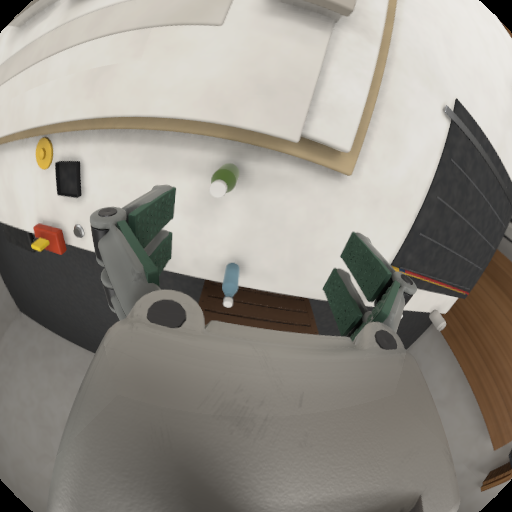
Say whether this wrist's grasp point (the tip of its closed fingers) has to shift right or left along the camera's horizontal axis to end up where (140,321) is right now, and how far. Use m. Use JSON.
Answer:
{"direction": "left", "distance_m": 0.024}

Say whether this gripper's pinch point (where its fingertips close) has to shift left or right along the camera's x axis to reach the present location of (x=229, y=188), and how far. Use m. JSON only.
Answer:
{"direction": "left", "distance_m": 0.053}

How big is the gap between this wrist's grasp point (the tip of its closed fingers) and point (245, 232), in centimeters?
45.3

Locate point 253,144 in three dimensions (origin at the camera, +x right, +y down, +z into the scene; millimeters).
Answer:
(-6, -252, 416)

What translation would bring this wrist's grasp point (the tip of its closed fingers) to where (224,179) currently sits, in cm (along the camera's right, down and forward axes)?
(-6.0, -13.4, 22.9)

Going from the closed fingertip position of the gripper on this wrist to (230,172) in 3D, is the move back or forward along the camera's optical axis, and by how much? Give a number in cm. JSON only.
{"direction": "forward", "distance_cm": 25.2}

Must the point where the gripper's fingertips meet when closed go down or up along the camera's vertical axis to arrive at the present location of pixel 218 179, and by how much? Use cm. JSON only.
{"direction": "up", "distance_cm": 12.8}

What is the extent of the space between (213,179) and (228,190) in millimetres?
37

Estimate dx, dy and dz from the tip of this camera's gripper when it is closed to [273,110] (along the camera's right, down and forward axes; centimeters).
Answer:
(3.1, -26.8, 19.0)

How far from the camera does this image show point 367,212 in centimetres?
54.0

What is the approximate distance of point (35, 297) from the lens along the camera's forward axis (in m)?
1.96

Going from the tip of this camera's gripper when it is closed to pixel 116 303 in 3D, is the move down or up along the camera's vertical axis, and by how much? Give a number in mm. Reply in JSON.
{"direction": "down", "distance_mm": 29}

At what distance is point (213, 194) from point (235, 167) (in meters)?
0.15

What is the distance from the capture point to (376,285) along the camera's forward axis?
0.09 m

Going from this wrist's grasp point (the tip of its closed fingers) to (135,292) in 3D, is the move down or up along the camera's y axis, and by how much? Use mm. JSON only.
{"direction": "down", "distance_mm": 17}

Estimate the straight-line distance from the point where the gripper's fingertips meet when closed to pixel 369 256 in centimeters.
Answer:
6.7

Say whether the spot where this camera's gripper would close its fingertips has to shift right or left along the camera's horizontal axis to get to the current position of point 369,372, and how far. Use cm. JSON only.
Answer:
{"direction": "right", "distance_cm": 2.2}

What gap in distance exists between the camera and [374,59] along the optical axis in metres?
0.24

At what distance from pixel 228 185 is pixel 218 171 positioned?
42mm

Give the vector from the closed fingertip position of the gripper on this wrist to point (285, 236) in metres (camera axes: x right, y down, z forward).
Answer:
(0.083, -0.049, 0.456)
